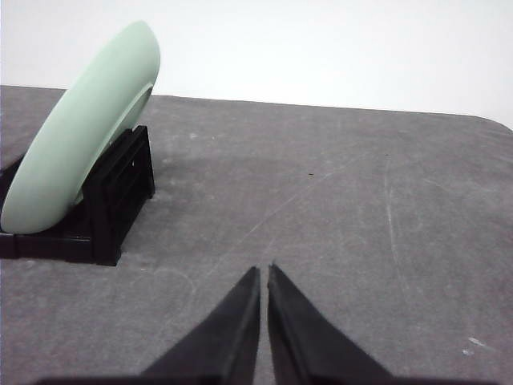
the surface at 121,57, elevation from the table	16.6cm.
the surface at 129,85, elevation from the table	14.8cm.
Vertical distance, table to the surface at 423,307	0.0cm.
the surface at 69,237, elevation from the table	2.3cm.
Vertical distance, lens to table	21.8cm.
